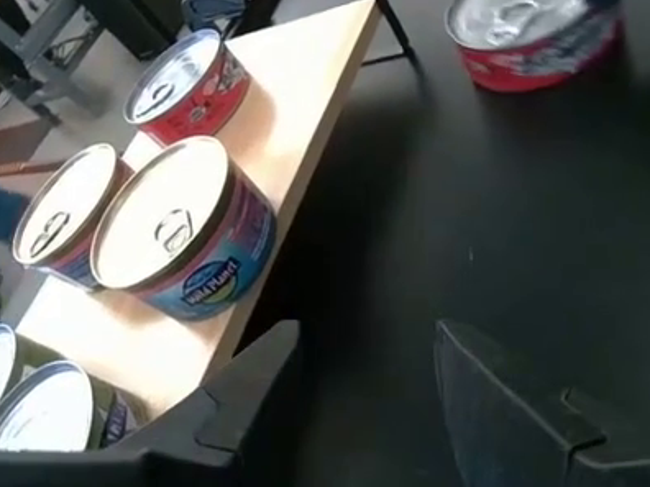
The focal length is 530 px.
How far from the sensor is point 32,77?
3.410 m

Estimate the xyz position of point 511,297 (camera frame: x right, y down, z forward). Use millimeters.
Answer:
(80, 23, 228)

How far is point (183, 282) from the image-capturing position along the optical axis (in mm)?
239

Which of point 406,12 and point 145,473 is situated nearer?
point 145,473

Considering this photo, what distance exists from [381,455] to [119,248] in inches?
6.09

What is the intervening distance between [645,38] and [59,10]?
3890mm

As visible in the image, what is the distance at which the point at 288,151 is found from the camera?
304 millimetres

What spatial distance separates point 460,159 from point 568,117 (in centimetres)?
5.7

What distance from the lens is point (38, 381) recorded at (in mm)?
247

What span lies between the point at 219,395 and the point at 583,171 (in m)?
0.225

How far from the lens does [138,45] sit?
342.7cm

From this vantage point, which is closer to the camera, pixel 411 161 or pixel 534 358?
pixel 534 358

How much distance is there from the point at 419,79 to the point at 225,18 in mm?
289

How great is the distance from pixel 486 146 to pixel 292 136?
108 mm

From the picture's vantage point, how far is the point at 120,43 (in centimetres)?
373.1

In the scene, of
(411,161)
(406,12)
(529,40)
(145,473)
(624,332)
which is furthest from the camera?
(406,12)

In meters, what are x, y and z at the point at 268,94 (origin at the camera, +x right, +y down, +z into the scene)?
(-0.037, -0.098, 0.351)

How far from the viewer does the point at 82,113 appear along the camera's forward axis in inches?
136.91

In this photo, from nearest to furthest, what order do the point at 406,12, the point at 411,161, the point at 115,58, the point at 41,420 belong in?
1. the point at 41,420
2. the point at 411,161
3. the point at 406,12
4. the point at 115,58

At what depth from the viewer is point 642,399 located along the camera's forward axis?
0.593 ft

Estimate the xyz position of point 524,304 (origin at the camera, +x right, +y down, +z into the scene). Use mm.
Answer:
(84, 26, 224)

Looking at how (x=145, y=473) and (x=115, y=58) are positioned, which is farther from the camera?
(x=115, y=58)

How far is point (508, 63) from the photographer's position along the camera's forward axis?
28.1 centimetres
